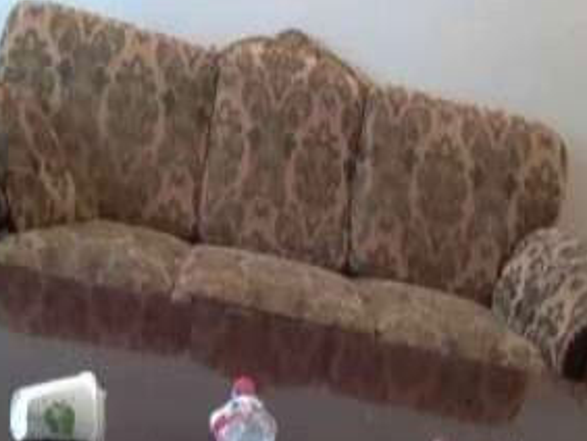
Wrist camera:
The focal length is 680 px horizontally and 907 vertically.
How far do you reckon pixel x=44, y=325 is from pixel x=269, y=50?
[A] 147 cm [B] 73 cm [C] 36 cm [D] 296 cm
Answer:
A
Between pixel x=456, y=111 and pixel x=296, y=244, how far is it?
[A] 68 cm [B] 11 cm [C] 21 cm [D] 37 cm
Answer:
A
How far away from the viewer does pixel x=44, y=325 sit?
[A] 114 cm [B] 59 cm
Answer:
A
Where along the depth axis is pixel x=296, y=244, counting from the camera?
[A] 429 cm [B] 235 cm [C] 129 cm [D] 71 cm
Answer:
B
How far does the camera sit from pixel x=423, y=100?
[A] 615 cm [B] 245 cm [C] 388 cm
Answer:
B
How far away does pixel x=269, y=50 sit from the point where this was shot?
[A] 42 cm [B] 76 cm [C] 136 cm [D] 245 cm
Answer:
D
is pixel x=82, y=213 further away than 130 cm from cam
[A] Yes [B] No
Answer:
A
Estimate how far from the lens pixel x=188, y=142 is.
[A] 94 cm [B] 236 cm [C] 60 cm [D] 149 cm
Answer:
B
